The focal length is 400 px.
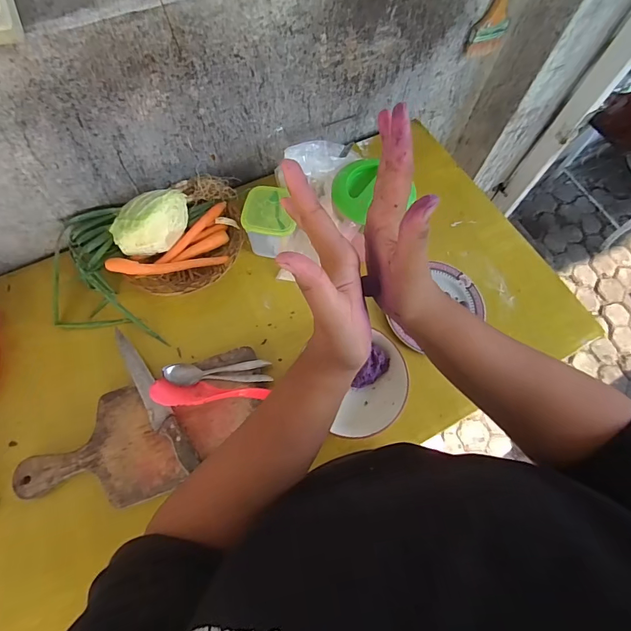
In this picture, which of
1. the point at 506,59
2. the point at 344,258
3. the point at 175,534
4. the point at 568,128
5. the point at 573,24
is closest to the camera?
the point at 344,258

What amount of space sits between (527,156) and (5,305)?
139.0 cm

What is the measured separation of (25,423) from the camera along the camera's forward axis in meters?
0.660

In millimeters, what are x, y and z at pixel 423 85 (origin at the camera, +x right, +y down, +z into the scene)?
(248, -527, 873)

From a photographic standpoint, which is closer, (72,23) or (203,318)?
(72,23)

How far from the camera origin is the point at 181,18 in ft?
1.686

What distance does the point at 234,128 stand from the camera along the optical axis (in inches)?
28.36

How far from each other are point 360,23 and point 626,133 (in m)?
0.833

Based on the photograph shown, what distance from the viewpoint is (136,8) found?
1.572 feet

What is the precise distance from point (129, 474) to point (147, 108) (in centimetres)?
55.4

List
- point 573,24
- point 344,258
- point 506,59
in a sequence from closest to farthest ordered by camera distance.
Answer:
point 344,258, point 573,24, point 506,59

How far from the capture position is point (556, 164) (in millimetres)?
1700

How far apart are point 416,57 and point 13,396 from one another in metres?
0.964

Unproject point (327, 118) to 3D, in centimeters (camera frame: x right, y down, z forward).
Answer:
(2.6, -41.9, 81.4)

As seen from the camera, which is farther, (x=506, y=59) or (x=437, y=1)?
(x=506, y=59)

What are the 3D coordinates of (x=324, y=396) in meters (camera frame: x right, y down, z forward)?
(0.007, 0.057, 0.303)

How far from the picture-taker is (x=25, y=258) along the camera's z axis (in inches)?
30.34

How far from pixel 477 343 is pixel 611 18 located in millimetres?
964

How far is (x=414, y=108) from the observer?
0.933 metres

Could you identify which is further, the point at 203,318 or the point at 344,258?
the point at 203,318

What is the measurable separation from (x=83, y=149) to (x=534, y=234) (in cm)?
180.1

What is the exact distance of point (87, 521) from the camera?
2.132 ft

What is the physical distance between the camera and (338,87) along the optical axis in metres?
0.754
